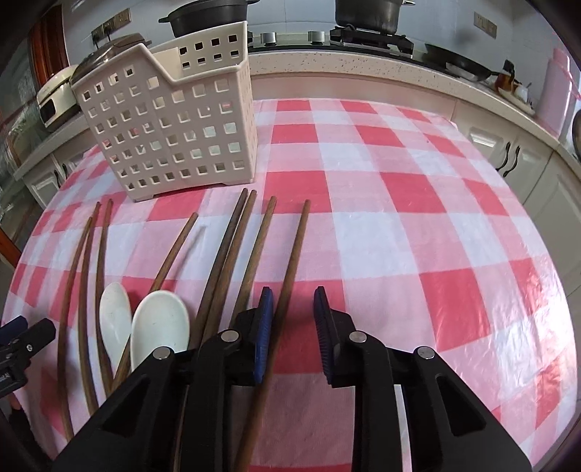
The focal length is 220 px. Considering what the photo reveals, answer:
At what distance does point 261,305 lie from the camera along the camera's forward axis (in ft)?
0.34

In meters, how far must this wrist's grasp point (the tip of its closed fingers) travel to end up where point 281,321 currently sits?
0.01

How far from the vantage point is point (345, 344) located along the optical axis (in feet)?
0.25

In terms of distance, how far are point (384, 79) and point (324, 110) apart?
149 millimetres

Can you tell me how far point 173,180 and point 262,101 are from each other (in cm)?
26.2

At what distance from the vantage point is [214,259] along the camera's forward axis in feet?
0.50

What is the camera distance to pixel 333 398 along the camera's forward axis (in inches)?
3.80

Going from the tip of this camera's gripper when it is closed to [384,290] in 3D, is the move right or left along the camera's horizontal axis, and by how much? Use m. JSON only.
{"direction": "right", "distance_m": 0.058}

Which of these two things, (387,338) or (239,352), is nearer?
(239,352)

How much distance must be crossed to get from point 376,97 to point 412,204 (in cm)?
29.9

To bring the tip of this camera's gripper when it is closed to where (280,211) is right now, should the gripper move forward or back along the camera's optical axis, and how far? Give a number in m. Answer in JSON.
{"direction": "forward", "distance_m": 0.048}

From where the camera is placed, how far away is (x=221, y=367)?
0.06m

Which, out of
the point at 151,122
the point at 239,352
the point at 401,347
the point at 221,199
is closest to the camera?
the point at 239,352

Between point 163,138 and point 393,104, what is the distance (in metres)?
0.41

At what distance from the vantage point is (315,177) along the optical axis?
0.20 m

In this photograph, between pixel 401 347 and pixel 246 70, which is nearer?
pixel 401 347

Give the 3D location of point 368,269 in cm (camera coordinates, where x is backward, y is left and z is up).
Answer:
(-14.3, -5.1, -2.0)

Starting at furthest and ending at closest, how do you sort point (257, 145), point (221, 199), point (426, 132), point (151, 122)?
1. point (426, 132)
2. point (257, 145)
3. point (221, 199)
4. point (151, 122)

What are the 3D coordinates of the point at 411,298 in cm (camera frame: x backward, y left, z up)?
(-12.8, -7.8, -3.8)

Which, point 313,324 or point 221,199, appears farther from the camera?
point 221,199

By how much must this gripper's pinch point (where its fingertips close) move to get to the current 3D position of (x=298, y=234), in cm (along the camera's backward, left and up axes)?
(-3.4, -0.4, 4.1)

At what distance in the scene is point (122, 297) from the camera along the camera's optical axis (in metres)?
0.11

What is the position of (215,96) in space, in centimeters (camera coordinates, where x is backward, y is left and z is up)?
(-12.8, 5.4, 10.2)

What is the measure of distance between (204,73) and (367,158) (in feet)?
0.59

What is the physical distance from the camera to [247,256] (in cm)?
15.4

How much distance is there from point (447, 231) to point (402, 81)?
0.34 meters

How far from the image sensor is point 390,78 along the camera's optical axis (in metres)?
0.30
